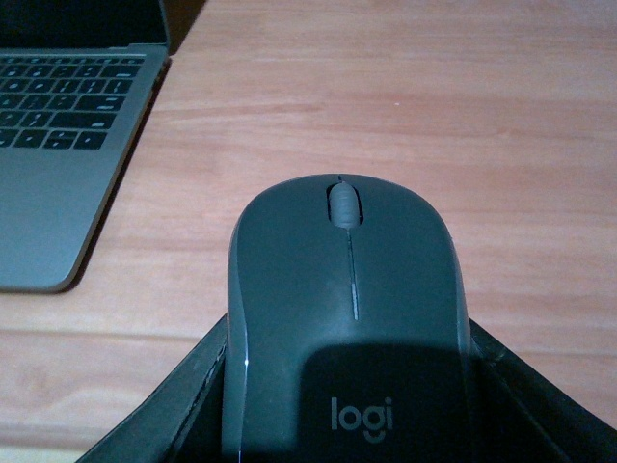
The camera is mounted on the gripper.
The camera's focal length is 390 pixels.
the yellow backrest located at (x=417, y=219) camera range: Can't see any yellow backrest.
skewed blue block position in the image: Skewed blue block not visible.
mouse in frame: Yes.
